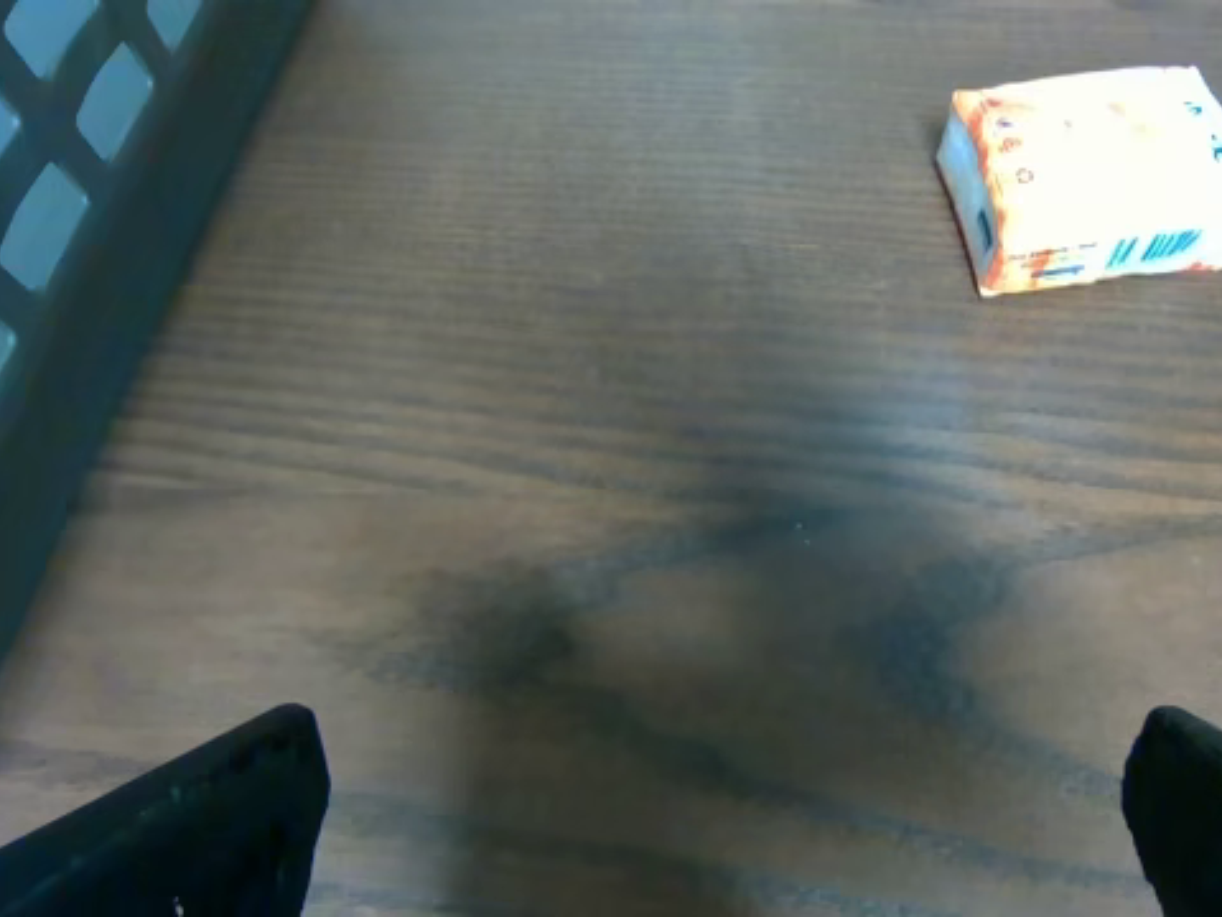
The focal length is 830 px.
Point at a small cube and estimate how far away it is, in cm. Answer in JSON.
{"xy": [1101, 169], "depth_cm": 20.9}
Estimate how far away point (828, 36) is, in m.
0.27
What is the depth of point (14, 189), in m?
0.17
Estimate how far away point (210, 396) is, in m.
0.21
